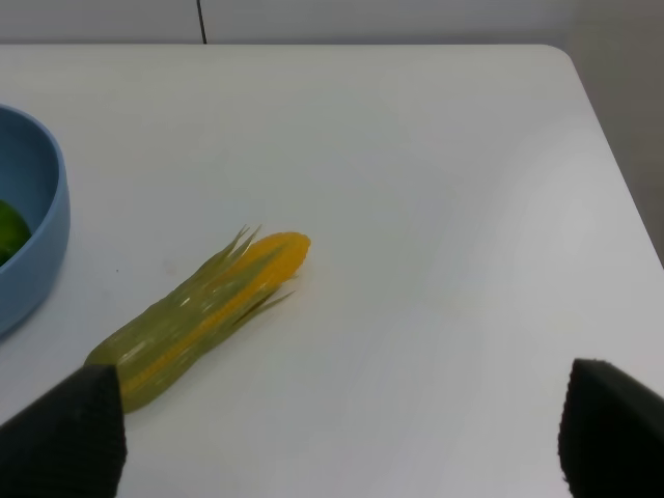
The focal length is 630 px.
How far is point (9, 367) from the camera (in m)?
0.429
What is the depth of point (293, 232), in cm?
47.4
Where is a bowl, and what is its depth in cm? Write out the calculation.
Position in the image: (33, 178)
Edge pixels: (34, 119), (34, 308)
Apparent span = 308 - 119 = 189 px
Real span: about 13.1 cm
Depth = focal length * real span / apparent span = 630 * 13.1 / 189 = 43.7 cm
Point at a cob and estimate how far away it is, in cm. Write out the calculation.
Position in the image: (156, 348)
Edge pixels: (183, 283), (226, 338)
Apparent span = sqrt((226 - 183)^2 + (338 - 283)^2) = 70 px
Real span: about 4.7 cm
Depth = focal length * real span / apparent span = 630 * 4.7 / 70 = 42.3 cm
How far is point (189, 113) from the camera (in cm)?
61.1
